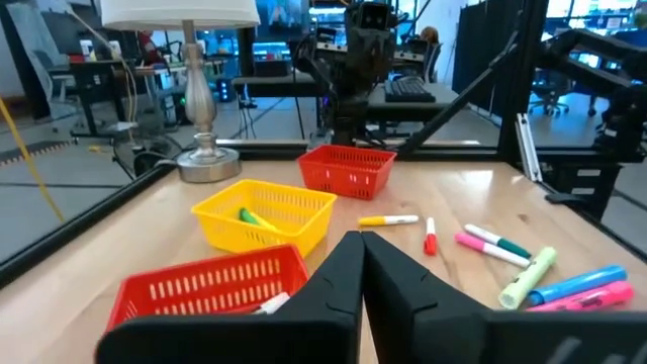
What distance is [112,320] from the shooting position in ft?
0.783

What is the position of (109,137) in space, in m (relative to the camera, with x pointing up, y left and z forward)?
(0.520, 2.331, 3.495)

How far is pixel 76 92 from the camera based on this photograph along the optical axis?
11.693 ft

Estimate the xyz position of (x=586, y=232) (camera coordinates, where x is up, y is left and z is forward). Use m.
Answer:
(-0.064, -0.356, 0.442)

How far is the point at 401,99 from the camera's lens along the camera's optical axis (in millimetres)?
1047

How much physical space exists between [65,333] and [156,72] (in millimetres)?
3962

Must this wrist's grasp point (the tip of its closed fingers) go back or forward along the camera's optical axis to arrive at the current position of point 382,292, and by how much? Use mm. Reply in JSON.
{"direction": "back", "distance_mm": 32}

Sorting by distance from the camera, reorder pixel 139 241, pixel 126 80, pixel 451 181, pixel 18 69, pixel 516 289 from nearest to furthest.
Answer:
pixel 516 289, pixel 139 241, pixel 451 181, pixel 126 80, pixel 18 69

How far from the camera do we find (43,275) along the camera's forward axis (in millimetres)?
377

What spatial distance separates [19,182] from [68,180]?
400mm

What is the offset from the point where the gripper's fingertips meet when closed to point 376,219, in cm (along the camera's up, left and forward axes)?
(-3.0, -6.2, 35.9)

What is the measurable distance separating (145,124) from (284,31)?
2.963 m

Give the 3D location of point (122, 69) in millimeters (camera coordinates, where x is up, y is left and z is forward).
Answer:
(1255, 2198, 3506)

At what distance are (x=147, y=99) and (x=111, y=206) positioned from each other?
3.710 meters

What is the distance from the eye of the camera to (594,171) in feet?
2.317

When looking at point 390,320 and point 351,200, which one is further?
point 351,200

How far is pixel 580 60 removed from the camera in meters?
0.655

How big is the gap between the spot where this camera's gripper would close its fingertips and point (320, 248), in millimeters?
320

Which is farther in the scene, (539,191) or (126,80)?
(126,80)

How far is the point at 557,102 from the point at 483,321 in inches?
220.75

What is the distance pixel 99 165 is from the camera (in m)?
3.200

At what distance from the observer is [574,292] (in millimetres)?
319

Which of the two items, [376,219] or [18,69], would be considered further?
[18,69]

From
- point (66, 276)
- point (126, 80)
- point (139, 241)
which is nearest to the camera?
point (66, 276)

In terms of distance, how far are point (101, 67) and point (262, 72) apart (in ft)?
10.623

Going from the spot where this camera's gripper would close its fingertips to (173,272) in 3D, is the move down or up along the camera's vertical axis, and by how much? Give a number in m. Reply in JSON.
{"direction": "down", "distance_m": 0.060}

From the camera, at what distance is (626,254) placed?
1.290 ft
